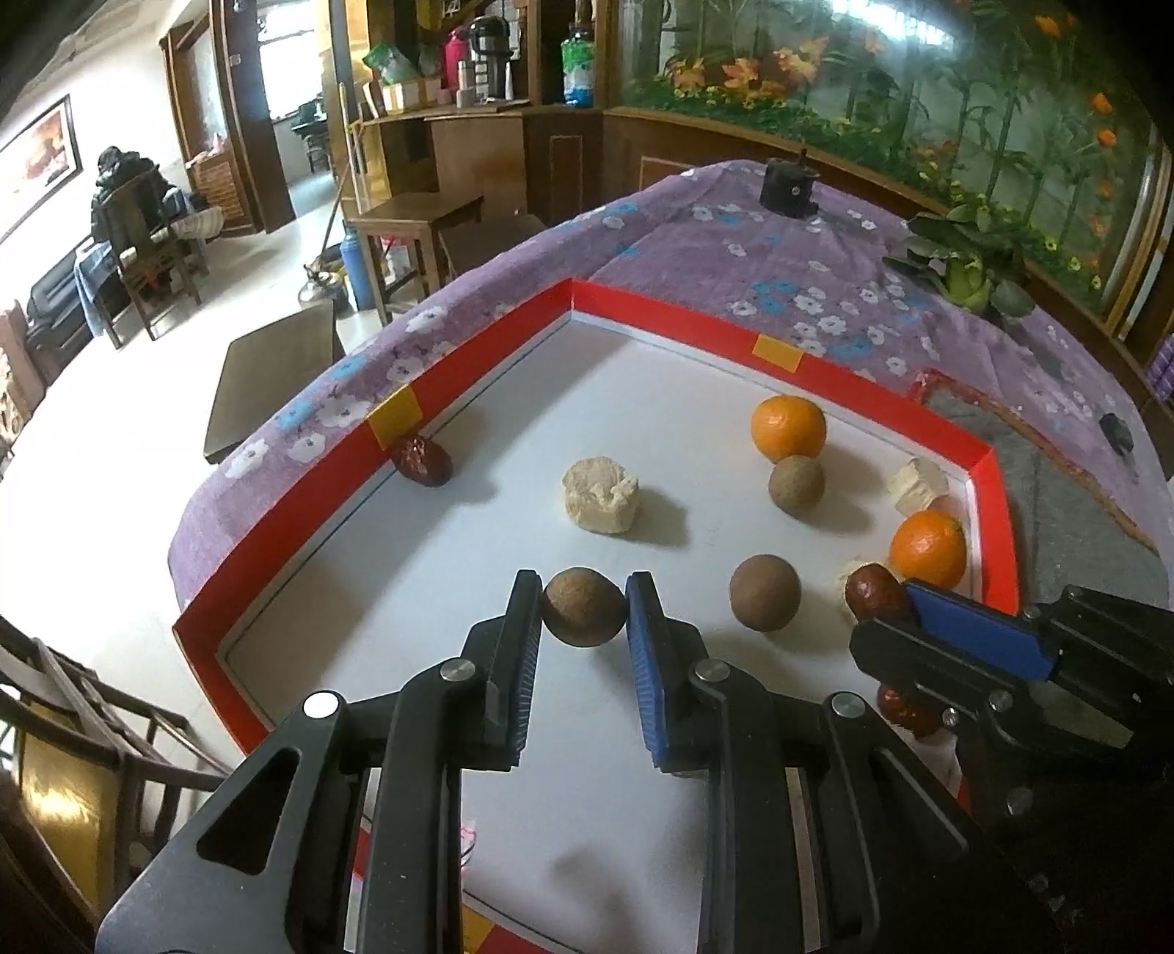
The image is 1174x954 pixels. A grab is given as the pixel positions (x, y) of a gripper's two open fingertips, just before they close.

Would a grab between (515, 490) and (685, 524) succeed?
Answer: Yes

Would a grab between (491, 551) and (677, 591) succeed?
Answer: No

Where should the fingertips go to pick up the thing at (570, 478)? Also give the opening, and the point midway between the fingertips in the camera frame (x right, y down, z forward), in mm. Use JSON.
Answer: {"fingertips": [[533, 497], [667, 507]], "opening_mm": 49, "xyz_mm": [7, 8, 164]}

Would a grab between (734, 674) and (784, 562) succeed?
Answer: Yes

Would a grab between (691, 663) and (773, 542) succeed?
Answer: Yes

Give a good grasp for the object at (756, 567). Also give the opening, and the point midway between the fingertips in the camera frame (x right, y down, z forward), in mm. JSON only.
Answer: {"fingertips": [[731, 711], [782, 531]], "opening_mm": 70, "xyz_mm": [58, 43, 134]}

